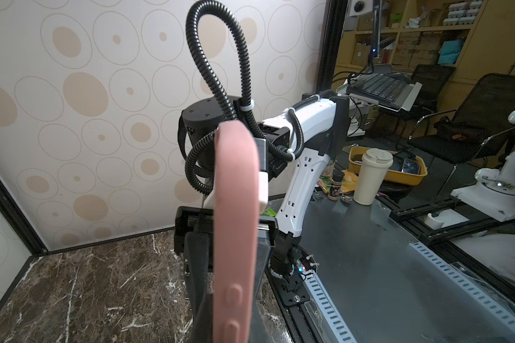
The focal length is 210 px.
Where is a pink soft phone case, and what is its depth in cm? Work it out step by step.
Location: (237, 156)
Edges: (213, 242), (256, 243)
Size in pixels = √((256 - 213)² + (243 - 242)²) = 43 px
Real size ≈ 1.1 cm
Depth = focal length × real size / size in pixels = 210 × 1.1 / 43 = 5.4 cm
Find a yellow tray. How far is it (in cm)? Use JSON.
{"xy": [399, 177], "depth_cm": 106.5}
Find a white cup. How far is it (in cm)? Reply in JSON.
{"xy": [377, 160], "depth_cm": 71.2}
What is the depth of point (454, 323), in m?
0.47
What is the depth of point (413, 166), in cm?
110.1
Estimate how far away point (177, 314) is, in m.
0.52
